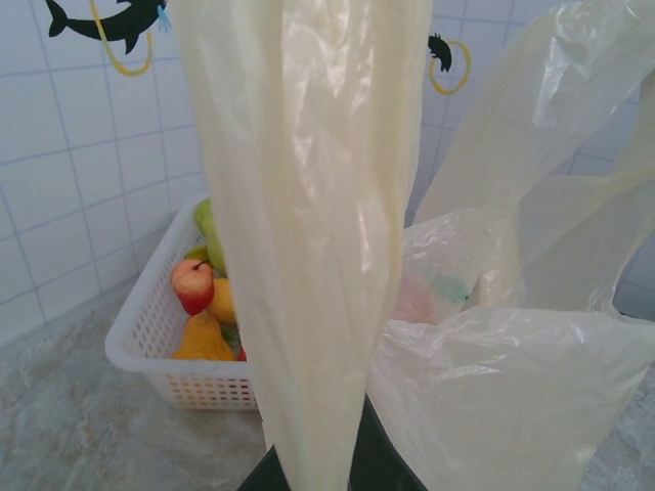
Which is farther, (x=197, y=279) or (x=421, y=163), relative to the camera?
(x=421, y=163)

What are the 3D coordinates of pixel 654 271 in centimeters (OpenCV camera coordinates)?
(51.3, 3.8, 62.0)

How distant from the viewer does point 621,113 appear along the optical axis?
0.56 m

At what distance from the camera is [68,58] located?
0.44 metres

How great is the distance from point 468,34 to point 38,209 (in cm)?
64.5

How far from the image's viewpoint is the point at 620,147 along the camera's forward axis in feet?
1.90

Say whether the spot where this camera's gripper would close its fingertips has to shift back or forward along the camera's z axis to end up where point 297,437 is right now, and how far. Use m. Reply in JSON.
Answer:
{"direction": "back", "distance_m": 0.033}

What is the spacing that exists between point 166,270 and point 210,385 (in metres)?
0.15

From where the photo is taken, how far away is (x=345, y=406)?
0.07 metres

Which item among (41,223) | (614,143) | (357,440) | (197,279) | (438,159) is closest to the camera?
(357,440)

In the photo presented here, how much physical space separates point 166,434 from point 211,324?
0.11 meters

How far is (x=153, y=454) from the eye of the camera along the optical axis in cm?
36.2

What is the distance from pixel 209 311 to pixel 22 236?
23.2 centimetres

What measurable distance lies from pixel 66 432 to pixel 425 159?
0.65m

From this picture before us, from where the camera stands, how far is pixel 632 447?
406mm

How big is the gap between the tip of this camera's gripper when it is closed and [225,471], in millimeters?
321

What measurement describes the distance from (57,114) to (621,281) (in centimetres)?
83.9

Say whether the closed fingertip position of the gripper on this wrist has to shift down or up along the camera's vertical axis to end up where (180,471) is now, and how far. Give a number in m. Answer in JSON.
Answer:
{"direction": "down", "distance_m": 0.165}

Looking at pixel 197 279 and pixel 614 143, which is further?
pixel 614 143

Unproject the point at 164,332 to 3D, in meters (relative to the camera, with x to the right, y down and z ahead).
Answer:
(-0.170, 0.090, 0.419)

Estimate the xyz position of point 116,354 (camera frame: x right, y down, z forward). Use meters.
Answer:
(-0.171, 0.087, 0.324)

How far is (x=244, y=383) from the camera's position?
0.35 m

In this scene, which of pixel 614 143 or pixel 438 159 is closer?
pixel 614 143

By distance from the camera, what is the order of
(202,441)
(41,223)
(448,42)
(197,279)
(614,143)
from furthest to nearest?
(448,42)
(614,143)
(41,223)
(197,279)
(202,441)

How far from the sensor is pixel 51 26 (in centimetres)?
42.1

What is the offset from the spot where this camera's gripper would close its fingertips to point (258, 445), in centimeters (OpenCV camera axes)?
(-6.6, 15.5, 28.3)

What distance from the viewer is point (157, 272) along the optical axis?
42.9 cm
